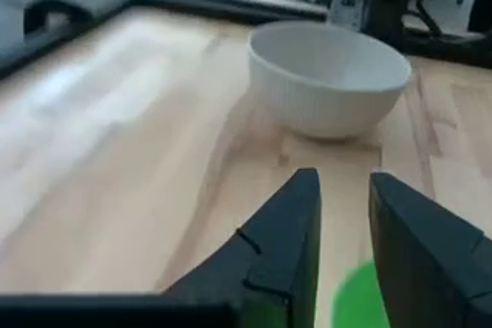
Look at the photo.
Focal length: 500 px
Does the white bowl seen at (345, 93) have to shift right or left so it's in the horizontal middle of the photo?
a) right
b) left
b
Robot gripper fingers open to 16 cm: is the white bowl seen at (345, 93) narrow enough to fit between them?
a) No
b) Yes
b
